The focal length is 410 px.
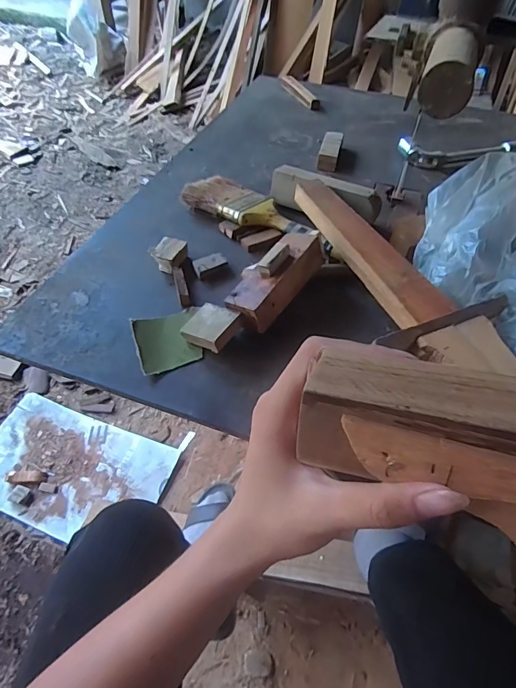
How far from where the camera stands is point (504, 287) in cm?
34.7

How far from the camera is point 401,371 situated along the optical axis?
0.185 m

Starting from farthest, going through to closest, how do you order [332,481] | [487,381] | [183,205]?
[183,205]
[332,481]
[487,381]

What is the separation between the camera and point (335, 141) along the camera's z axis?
573 mm

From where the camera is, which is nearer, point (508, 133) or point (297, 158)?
point (297, 158)

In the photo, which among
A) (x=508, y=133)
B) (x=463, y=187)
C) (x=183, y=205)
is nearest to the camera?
(x=463, y=187)

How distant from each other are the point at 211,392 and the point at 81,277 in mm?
191

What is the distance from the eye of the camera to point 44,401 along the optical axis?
131.9 cm

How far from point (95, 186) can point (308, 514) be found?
8.636ft

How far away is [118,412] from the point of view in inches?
52.24

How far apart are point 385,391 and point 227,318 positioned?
183 millimetres

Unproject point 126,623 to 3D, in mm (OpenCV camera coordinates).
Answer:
(-85, 180, 263)

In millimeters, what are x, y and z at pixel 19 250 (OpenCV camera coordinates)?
(-1152, -450, 1981)

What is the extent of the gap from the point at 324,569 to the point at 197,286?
24.77 inches

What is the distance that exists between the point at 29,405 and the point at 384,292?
1.313 metres

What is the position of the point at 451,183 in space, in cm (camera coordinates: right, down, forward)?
(19.6, -16.3, 41.5)

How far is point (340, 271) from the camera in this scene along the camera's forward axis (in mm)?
391

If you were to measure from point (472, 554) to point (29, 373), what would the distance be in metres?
1.372

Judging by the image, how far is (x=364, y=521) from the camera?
0.593 feet

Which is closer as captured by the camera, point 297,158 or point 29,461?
point 297,158

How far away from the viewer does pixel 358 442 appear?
0.586 ft

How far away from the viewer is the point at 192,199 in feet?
1.541

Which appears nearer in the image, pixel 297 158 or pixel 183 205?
pixel 183 205
